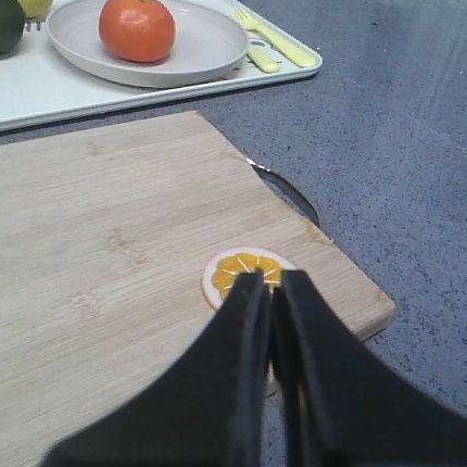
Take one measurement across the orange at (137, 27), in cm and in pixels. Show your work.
True size ≈ 7.0 cm
Opposite edges: (99, 27), (175, 27)
Apparent size = 175 - 99 = 76 px
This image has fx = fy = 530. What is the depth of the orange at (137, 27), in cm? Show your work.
Distance = focal length · true size / apparent size = 530 · 7.0 / 76 = 48.8 cm
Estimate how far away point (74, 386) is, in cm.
23.9
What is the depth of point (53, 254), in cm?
29.9
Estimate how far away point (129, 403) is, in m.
0.069
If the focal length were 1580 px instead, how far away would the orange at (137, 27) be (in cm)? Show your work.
Distance = focal length · true size / apparent size = 1580 · 7.0 / 76 = 145.5 cm
